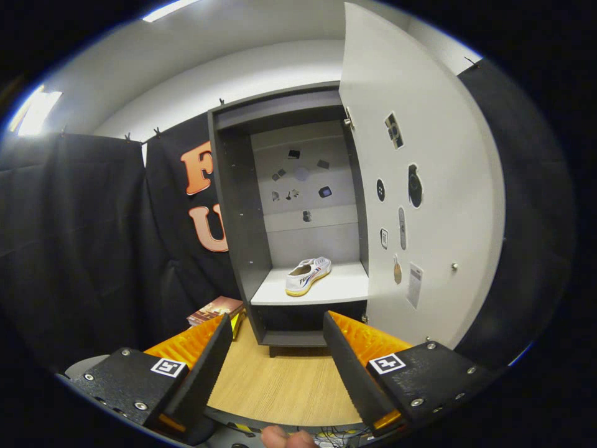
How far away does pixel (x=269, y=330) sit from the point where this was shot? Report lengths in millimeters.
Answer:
635mm
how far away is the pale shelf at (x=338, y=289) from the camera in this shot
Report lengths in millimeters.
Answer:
551mm
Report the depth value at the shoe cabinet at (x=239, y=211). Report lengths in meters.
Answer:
0.571m
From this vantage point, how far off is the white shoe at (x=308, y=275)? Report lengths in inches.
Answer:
22.7in
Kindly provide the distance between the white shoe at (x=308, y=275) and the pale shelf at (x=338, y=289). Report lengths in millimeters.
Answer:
100mm
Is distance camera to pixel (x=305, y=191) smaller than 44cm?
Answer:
No
